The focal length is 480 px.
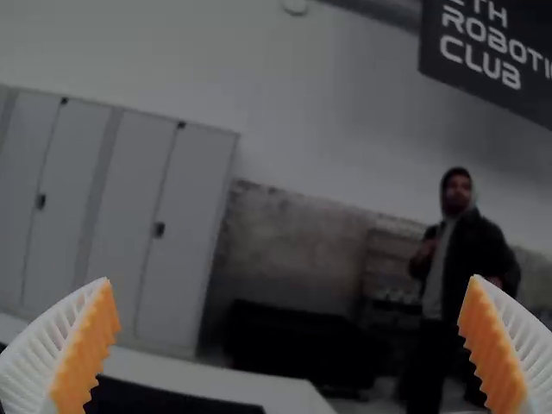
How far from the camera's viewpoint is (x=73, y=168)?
3.330 meters

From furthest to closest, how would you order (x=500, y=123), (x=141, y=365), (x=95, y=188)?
(x=500, y=123) > (x=95, y=188) > (x=141, y=365)

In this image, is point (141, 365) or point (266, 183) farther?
point (266, 183)

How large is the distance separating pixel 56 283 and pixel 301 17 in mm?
3125

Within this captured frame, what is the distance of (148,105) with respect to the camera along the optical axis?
3.724 metres

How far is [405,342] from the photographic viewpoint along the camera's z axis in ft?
13.582

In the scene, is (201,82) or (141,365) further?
(201,82)

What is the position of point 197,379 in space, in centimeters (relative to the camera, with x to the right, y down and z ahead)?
(-20.5, 39.3, 107.5)

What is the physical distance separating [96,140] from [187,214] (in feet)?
3.049

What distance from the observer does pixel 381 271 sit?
4195 millimetres

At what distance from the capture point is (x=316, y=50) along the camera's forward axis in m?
4.064

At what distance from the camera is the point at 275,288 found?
4.054 metres

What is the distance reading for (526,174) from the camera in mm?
4553

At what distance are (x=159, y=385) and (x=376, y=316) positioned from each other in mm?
3352

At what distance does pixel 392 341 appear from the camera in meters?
4.116

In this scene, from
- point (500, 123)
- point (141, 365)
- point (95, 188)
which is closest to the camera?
point (141, 365)

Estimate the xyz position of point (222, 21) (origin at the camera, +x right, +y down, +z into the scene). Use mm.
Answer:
(-521, -1709, 3846)

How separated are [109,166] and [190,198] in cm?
68.7

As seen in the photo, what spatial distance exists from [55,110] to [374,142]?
9.136ft

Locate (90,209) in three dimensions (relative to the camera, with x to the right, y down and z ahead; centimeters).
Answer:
(-145.3, -5.1, 336.9)

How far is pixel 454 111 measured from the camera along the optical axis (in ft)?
14.320

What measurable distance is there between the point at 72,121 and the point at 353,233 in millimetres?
2575
